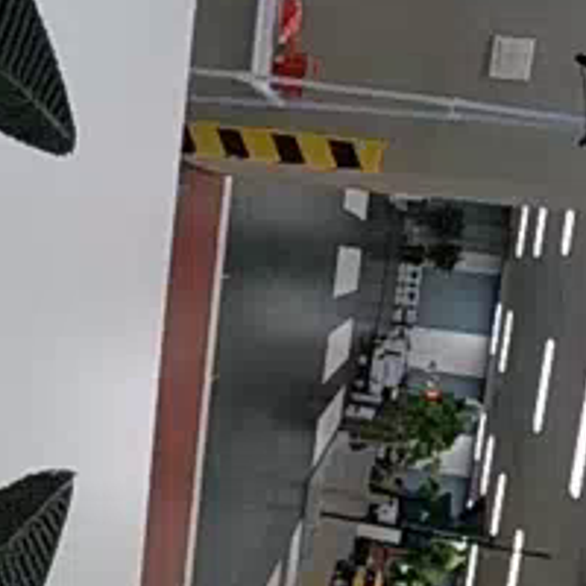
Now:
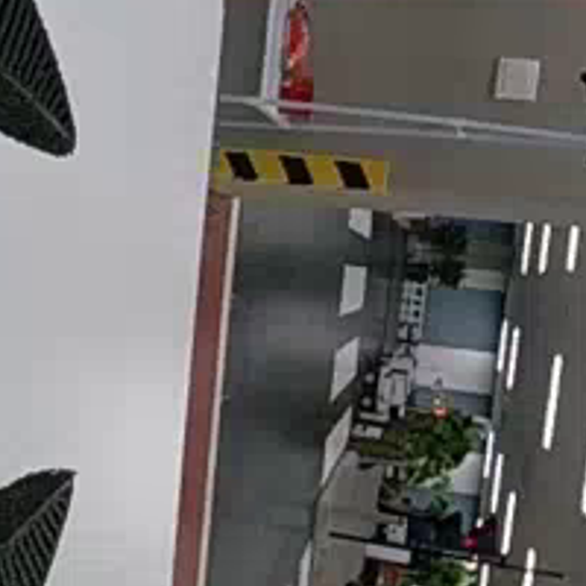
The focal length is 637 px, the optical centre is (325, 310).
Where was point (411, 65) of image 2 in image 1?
[405, 43]
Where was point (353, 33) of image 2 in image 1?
[346, 9]
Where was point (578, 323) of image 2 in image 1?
[572, 308]
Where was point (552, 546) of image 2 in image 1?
[540, 527]
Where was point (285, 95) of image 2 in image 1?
[277, 71]
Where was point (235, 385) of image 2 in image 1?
[226, 364]
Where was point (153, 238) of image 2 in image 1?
[117, 206]
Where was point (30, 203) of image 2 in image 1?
out of view
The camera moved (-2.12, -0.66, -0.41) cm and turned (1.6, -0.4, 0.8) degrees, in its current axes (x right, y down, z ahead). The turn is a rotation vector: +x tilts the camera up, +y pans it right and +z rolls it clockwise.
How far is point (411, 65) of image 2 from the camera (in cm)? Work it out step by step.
Match in image 1: (405, 43)
Lens distortion: small
Without the rotation = (405, 43) rotated by (-1.6, 0.4, -0.8) degrees = (405, 62)
Parallax in x = 405 − 411 = -6 px, too small to triangulate
Depth by eye ≈ 201.2 cm
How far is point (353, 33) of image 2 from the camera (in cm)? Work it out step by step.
Match in image 1: (346, 9)
Lens distortion: small
Without the rotation = (346, 9) rotated by (-1.6, 0.4, -0.8) degrees = (346, 30)
Parallax in x = 346 − 353 = -7 px, too small to triangulate
Depth by eye ≈ 204.1 cm
